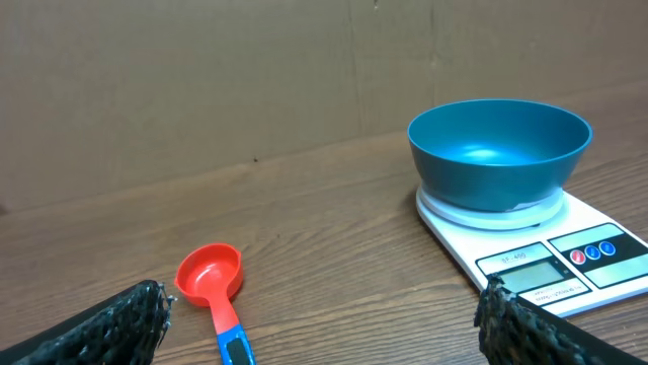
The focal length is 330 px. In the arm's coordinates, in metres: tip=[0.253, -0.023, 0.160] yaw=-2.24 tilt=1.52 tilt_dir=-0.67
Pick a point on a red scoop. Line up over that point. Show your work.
Red scoop: pixel (216, 284)
Spot straight below the gripper: below the image
Error right in the image ≈ -0.131 m
Error up in the image ≈ 0.172 m
Image right, in the arm's axes = (cos(yaw), sin(yaw)) = (cos(-2.24), sin(-2.24)) = (-0.620, -0.784)
Image up, in the arm's axes = (-sin(yaw), cos(yaw)) = (0.784, -0.620)
Move = error right × image right + error up × image up = -0.131 × (-0.620, -0.784) + 0.172 × (0.784, -0.620) = (0.216, -0.004) m
New position = tip + move = (0.253, -0.023) + (0.216, -0.004) = (0.469, -0.027) m
Length of the move = √(0.216² + (-0.004)²) = 0.216 m
Lined up to begin with (within 0.02 m)? 0.216 ≥ 0.02, so no
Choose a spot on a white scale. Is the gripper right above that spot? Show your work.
White scale: pixel (562, 258)
Spot straight below the gripper: below the image
Error right in the image ≈ 0.188 m
Error up in the image ≈ 0.147 m
Image right, in the arm's axes = (cos(yaw), sin(yaw)) = (cos(-2.24), sin(-2.24)) = (-0.620, -0.784)
Image up, in the arm's axes = (-sin(yaw), cos(yaw)) = (0.784, -0.620)
Move = error right × image right + error up × image up = 0.188 × (-0.620, -0.784) + 0.147 × (0.784, -0.620) = (-0.001, -0.239) m
New position = tip + move = (0.253, -0.023) + (-0.001, -0.239) = (0.252, -0.262) m
Length of the move = √((-0.001)² + (-0.239)²) = 0.239 m
Lined up (within 0.02 m)? 0.239 ≥ 0.02, so no
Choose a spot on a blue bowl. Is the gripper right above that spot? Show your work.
Blue bowl: pixel (498, 150)
Spot straight below the gripper: below the image
Error right in the image ≈ 0.200 m
Error up in the image ≈ 0.303 m
Image right, in the arm's axes = (cos(yaw), sin(yaw)) = (cos(-2.24), sin(-2.24)) = (-0.620, -0.784)
Image up, in the arm's axes = (-sin(yaw), cos(yaw)) = (0.784, -0.620)
Move = error right × image right + error up × image up = 0.200 × (-0.620, -0.784) + 0.303 × (0.784, -0.620) = (0.114, -0.345) m
New position = tip + move = (0.253, -0.023) + (0.114, -0.345) = (0.367, -0.368) m
Length of the move = √(0.114² + (-0.345)²) = 0.363 m
Lined up (within 0.02 m)? 0.363 ≥ 0.02, so no
